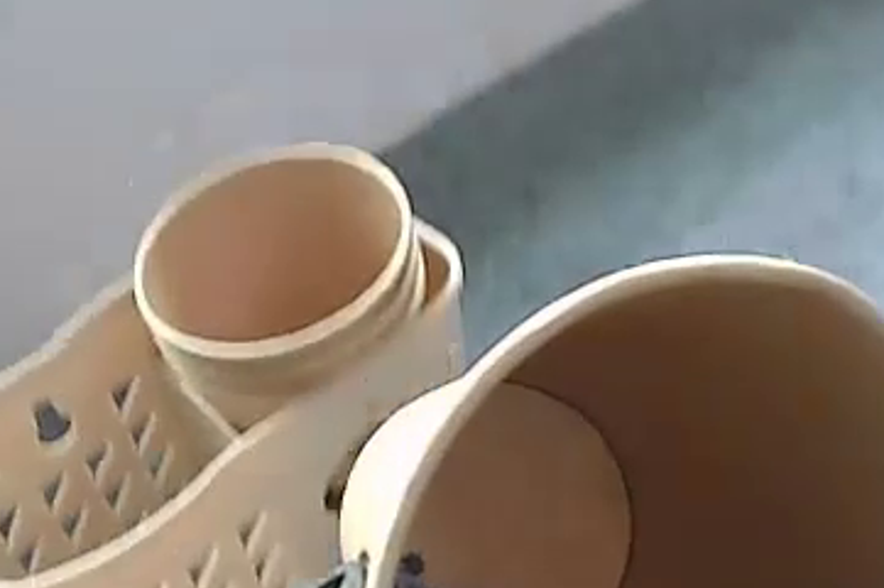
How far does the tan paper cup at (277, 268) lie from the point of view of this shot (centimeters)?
32.7 centimeters

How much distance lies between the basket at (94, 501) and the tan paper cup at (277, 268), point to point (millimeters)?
90 millimeters

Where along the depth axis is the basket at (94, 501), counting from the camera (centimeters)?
33.6 centimeters

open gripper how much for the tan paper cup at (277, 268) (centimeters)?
7.5 centimeters

